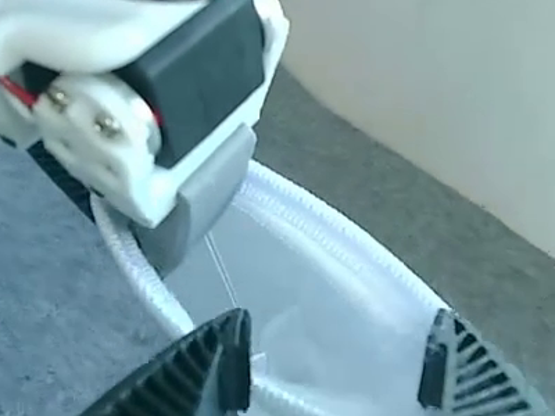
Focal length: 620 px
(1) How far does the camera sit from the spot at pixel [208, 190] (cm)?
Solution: Approximately 13.0 centimeters.
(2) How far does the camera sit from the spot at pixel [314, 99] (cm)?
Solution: Approximately 66.8 centimeters.
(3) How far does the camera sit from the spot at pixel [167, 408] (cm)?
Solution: Approximately 9.8 centimeters.
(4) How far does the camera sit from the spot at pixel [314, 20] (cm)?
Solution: Approximately 63.6 centimeters.
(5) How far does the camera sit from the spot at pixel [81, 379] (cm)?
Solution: Approximately 33.1 centimeters.
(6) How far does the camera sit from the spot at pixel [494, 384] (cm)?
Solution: Approximately 10.1 centimeters.
